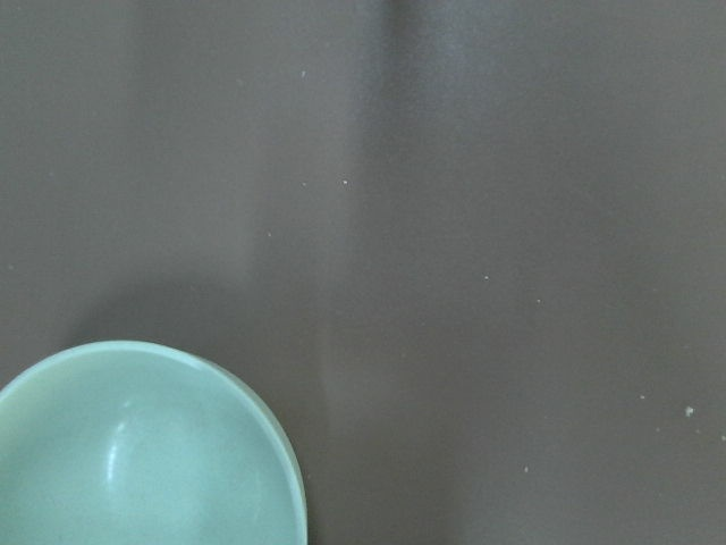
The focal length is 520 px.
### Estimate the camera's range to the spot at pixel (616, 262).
9.0 in.

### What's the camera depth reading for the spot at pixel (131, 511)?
9.2 in.

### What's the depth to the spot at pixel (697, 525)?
8.6 in.

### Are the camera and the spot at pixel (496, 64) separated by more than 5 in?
Yes.

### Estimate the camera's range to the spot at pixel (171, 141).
9.9 in.

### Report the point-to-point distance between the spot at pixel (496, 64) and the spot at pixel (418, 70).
1.4 in.

